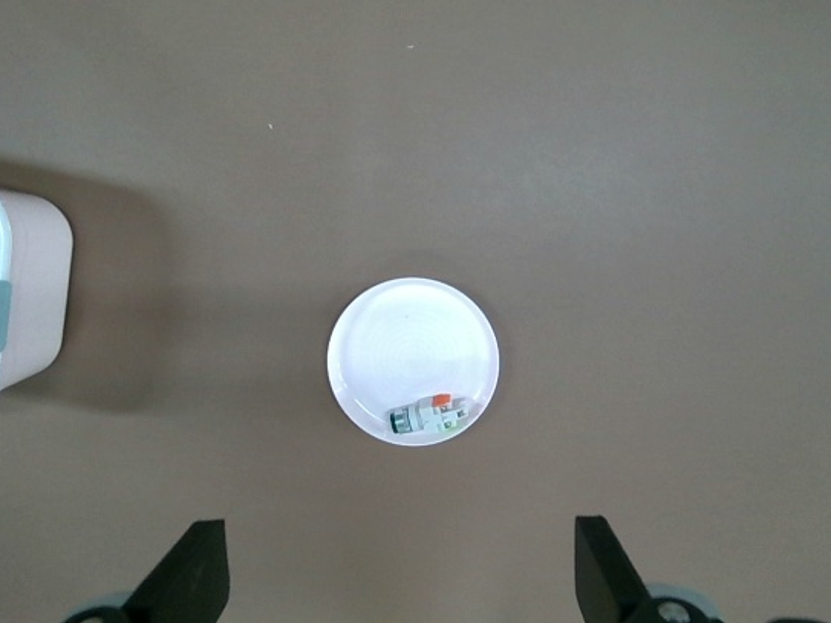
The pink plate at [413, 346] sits 65 cm from the camera.
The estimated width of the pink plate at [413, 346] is 18 cm.
